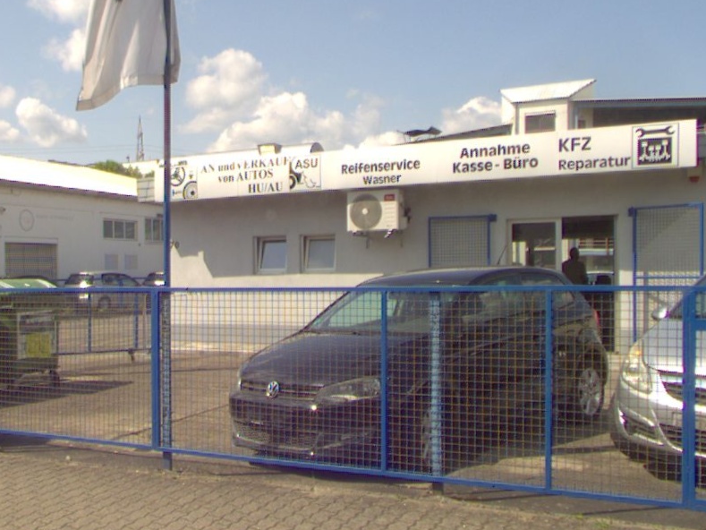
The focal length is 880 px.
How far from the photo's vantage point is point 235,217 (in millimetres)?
16550

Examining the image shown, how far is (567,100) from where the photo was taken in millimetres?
77175

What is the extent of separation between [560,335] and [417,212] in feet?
33.3

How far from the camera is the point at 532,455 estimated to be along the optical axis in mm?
7059

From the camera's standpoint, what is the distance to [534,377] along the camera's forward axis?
206 inches

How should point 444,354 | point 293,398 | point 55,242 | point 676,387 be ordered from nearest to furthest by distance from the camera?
point 676,387 < point 444,354 < point 293,398 < point 55,242

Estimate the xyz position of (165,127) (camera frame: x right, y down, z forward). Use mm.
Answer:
(-1328, -942, 6145)

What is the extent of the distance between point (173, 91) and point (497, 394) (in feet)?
9.81

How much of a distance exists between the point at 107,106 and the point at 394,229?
9029 mm

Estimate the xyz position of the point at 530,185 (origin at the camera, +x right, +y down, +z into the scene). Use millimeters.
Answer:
(2710, -1199, 14633)

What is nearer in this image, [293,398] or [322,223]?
[293,398]

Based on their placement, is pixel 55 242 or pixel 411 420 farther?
pixel 55 242

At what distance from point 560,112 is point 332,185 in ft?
215

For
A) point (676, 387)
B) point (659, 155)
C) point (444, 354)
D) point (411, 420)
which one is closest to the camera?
point (676, 387)

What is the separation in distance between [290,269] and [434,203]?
285 centimetres

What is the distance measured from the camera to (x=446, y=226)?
15129 millimetres

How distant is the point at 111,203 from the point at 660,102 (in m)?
54.0

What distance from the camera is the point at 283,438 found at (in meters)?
6.33

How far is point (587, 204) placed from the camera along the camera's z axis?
14331 mm

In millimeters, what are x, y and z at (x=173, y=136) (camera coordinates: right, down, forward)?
(-1283, -884, 6159)

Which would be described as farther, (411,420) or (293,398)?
(411,420)

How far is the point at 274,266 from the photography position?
1646 centimetres

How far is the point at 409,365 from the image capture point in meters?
5.48
